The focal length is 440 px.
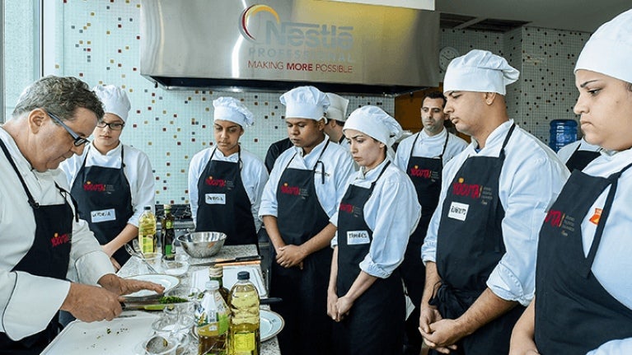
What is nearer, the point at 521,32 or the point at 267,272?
the point at 267,272

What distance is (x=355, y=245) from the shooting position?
2117 mm

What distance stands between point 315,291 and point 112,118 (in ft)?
5.15

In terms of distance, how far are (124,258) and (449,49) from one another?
4616 mm

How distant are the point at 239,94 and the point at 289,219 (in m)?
1.62

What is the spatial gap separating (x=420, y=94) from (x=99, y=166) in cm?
426

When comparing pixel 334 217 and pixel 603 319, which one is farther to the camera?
pixel 334 217

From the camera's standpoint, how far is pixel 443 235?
164 centimetres

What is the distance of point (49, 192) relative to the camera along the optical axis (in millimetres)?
1440

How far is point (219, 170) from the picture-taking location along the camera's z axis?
2928mm

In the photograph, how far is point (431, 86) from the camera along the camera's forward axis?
3.52 m

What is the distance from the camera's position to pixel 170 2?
121 inches

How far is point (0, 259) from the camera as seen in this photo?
129 cm

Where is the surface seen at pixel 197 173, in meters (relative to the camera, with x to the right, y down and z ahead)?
(-0.82, -0.03, 3.03)

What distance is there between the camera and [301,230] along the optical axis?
8.20ft

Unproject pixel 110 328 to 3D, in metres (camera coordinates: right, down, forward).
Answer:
(-0.62, 0.46, 1.33)

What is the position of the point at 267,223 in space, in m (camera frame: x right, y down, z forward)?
(-0.30, 0.28, 2.68)

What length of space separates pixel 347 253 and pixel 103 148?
161 centimetres

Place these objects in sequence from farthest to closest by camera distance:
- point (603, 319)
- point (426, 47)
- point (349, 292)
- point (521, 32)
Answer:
point (521, 32) → point (426, 47) → point (349, 292) → point (603, 319)

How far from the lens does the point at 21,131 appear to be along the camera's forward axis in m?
1.35

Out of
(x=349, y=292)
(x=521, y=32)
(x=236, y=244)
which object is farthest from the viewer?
(x=521, y=32)

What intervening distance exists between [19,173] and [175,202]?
241 centimetres

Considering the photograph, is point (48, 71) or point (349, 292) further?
point (48, 71)
